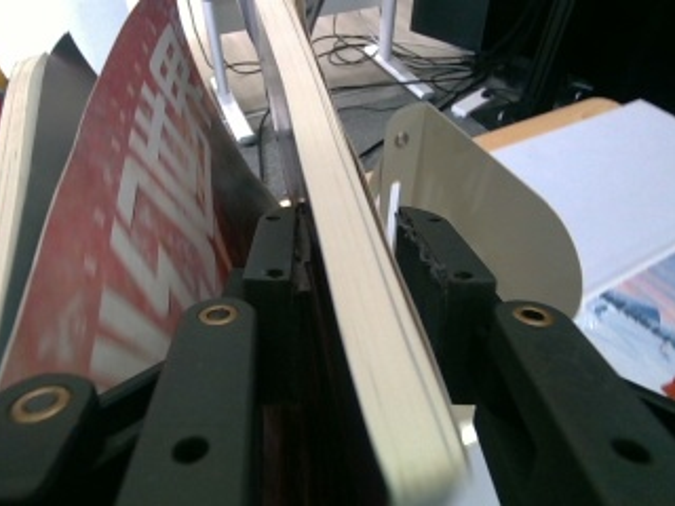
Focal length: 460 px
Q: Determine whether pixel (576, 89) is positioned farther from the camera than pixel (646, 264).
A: yep
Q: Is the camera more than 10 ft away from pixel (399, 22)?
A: nope
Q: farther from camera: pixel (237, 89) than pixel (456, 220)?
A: yep
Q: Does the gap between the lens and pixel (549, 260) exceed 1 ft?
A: nope
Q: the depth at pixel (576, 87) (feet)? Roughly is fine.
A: 6
